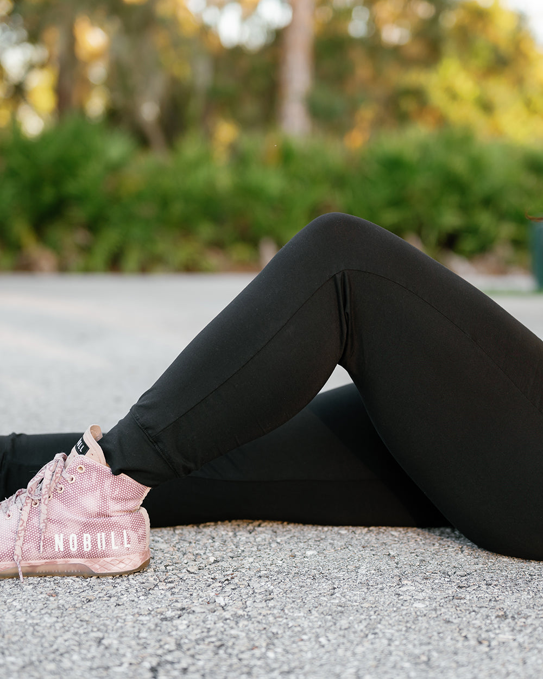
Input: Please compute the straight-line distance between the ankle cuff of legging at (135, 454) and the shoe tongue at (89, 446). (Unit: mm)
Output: Around 63 mm, point to point.
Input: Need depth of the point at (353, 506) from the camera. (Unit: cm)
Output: Maybe 153.3 cm.
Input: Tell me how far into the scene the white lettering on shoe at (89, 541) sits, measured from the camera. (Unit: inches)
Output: It's about 53.2 in away.
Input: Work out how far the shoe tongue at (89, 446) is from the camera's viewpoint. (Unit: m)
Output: Roughly 1.325 m from the viewpoint.
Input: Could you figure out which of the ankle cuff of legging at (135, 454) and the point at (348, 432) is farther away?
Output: That would be the point at (348, 432).
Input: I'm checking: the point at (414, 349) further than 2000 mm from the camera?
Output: No
